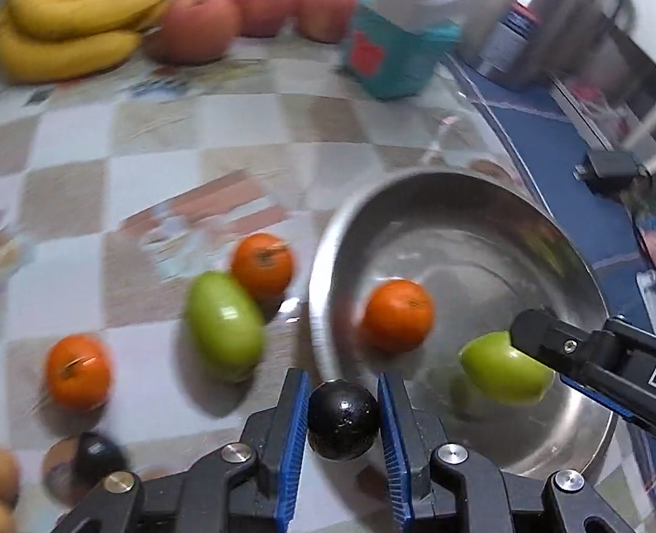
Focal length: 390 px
<question>Give the depth of the surface at column 63, row 139 relative to the camera.
A: 15.3cm B: 33.2cm C: 10.4cm D: 22.6cm</question>
<answer>D</answer>
<question>At what distance from the camera does the surface at column 151, row 13 appear?
A: 27.1cm B: 56.7cm C: 13.0cm D: 118.4cm</question>
<answer>A</answer>
<question>Give the depth of the surface at column 611, row 300 relative to the camera.
A: 15.4cm B: 29.7cm</question>
<answer>B</answer>
<question>Can you tell how far the surface at column 216, row 377 is from the camera?
A: 17.3cm B: 11.8cm C: 25.2cm D: 36.7cm</question>
<answer>A</answer>
<question>Please report the distance between the lens and the surface at column 555, row 173.
A: 13.8cm B: 22.4cm C: 8.5cm D: 36.5cm</question>
<answer>D</answer>
<question>Depth check: which is nearer the camera, the surface at column 533, row 275 or the surface at column 127, row 302?
A: the surface at column 127, row 302 B: the surface at column 533, row 275</question>
<answer>A</answer>
<question>how far is it the surface at column 127, row 302 to the surface at column 151, row 13
A: 17.2cm B: 26.7cm C: 41.4cm</question>
<answer>B</answer>
